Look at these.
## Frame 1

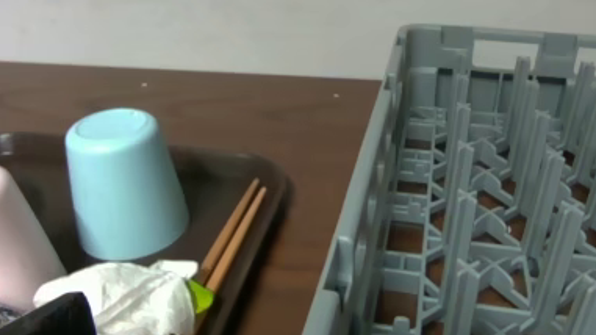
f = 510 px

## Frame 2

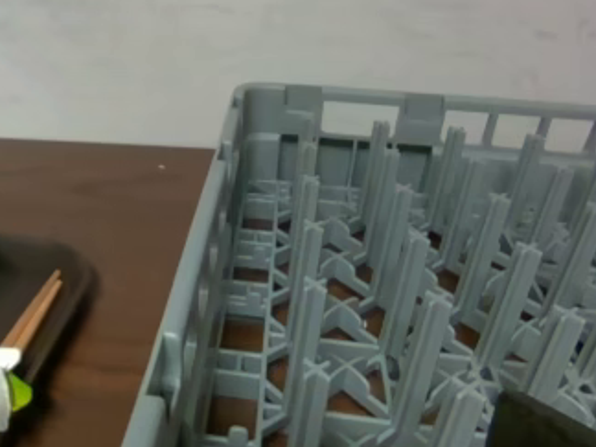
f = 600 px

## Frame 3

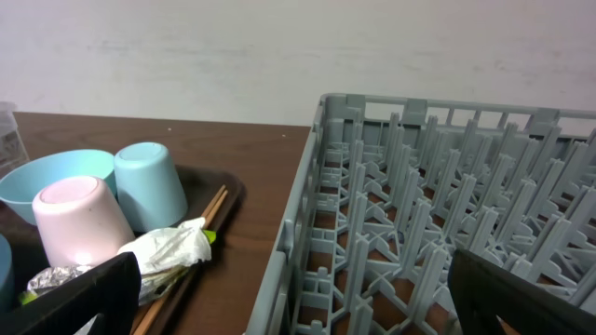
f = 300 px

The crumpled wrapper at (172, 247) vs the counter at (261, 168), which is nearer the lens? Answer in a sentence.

The crumpled wrapper is nearer the lens.

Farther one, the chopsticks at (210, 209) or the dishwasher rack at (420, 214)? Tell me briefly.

The chopsticks, by depth.

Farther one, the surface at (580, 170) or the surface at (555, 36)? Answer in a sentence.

The farther one is the surface at (555, 36).

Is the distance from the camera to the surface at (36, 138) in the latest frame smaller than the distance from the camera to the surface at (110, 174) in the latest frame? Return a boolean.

false

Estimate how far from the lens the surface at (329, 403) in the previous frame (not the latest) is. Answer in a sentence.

The depth is 32 centimetres.

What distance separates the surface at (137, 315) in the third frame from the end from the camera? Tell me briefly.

Somewhere near 27 centimetres.

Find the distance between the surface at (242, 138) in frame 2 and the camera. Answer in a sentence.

I'd estimate 47 centimetres.

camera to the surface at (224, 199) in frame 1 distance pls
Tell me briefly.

41 centimetres from the camera.

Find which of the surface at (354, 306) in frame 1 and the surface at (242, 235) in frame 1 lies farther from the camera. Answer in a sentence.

The surface at (242, 235) in frame 1 is the more distant one.

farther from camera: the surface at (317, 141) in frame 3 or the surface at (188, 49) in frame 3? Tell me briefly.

The surface at (188, 49) in frame 3, I'd say.

